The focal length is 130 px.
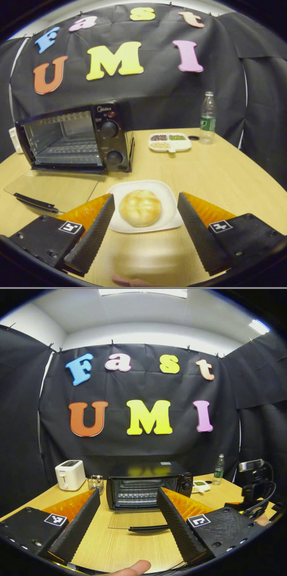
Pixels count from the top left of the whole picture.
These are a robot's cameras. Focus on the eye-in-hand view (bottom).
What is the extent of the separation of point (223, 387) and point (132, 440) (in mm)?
1021

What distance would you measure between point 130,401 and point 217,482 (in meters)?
0.848

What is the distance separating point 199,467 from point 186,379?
2.776ft

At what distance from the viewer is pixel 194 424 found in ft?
3.102

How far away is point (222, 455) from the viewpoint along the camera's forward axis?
619mm

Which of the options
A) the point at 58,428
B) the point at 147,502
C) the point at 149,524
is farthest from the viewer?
the point at 58,428

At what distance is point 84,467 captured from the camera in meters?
0.840

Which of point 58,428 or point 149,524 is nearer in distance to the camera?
point 149,524

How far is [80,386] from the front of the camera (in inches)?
34.61

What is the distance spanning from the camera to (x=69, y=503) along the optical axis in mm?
86

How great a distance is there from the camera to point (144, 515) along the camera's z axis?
40.1 cm

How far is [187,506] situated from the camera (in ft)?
0.304

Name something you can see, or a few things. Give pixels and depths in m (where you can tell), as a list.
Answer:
- black electric oven (149, 485): 0.613 m
- small wire holder (95, 483)
- door handle (149, 528): 0.305 m
- white toaster (70, 474): 0.527 m

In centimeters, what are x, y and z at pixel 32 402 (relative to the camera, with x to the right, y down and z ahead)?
(-83.9, -27.5, 67.5)

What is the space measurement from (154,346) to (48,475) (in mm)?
1663

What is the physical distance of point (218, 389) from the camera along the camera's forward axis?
957 millimetres

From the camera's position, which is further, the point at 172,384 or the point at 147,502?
the point at 172,384

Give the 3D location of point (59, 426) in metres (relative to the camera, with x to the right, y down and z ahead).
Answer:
(-0.628, -0.051, 0.814)
